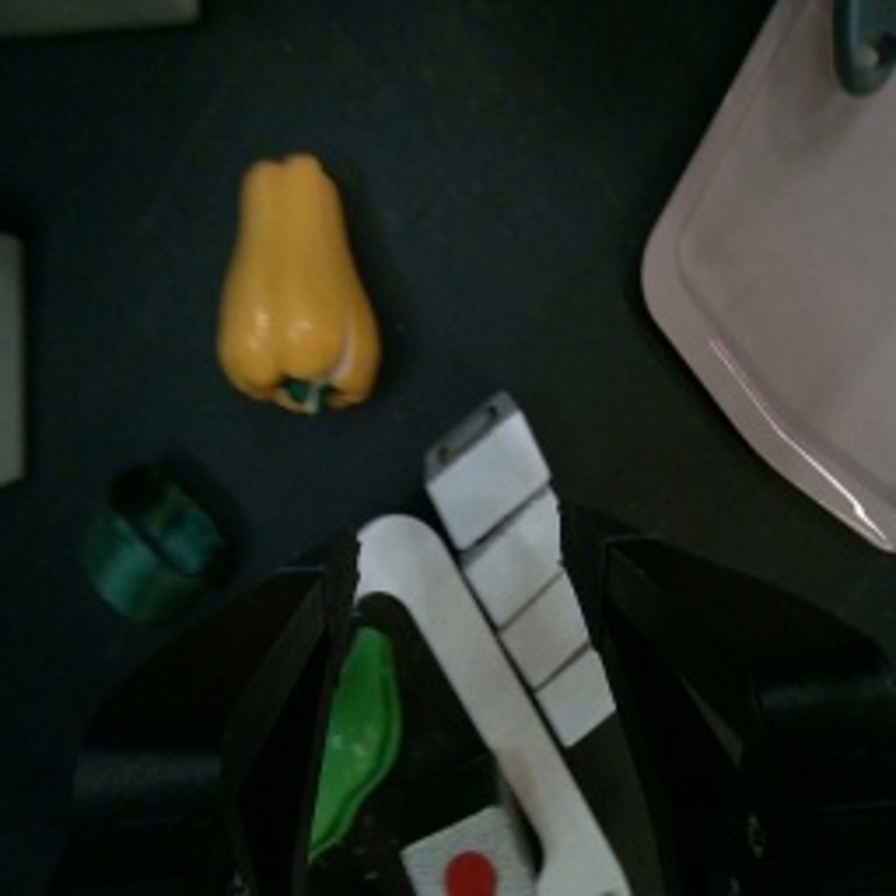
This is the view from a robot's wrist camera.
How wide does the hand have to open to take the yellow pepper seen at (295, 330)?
About 4.1 centimeters.

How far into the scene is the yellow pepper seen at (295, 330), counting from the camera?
The camera is 16.4 centimeters from the yellow pepper seen at (295, 330).

